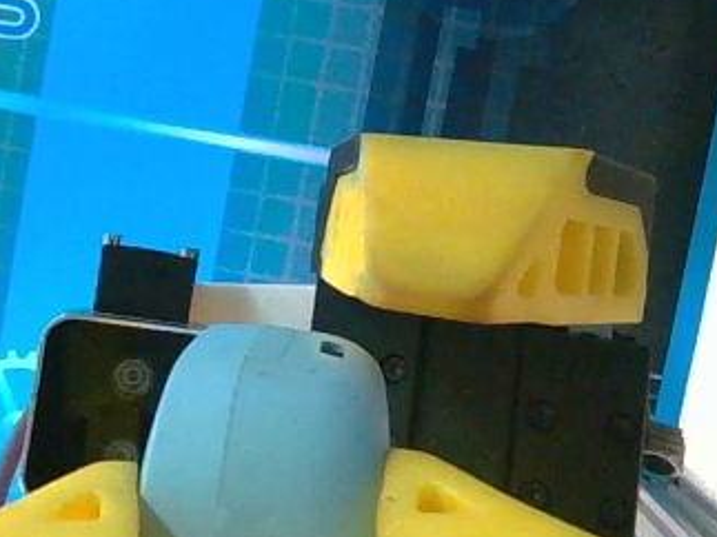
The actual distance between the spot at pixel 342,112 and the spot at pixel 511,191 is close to 0.676m.
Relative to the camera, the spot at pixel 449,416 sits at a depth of 0.181m.
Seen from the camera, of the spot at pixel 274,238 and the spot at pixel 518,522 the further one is the spot at pixel 274,238.
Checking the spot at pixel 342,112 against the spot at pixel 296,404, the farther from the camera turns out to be the spot at pixel 342,112.
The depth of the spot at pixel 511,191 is 0.124m.
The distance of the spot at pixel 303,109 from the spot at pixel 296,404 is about 0.715m.
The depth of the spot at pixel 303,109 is 0.785m.
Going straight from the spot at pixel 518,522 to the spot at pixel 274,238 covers 0.724m.
